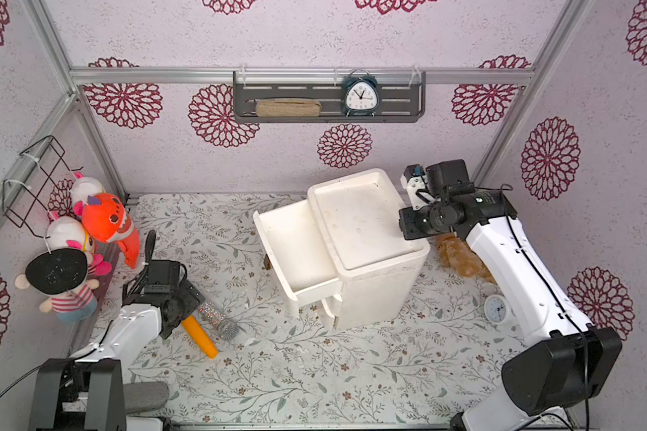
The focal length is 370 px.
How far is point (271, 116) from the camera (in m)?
0.923
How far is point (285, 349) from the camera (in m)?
0.903
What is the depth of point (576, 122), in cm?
86.0
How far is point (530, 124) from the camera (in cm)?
101.4
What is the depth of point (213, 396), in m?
0.833
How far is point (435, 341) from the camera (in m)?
0.918
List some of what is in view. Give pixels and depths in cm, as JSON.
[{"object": "pink white plush doll", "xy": [69, 233], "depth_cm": 87.4}, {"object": "red orange plush fish", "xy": [106, 219], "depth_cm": 91.1}, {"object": "green alarm clock", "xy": [361, 95], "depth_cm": 91.5}, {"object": "black wire basket", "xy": [28, 200], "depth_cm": 77.3}, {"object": "black haired plush doll", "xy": [60, 273], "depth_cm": 77.7}]
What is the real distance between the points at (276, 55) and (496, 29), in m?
0.530
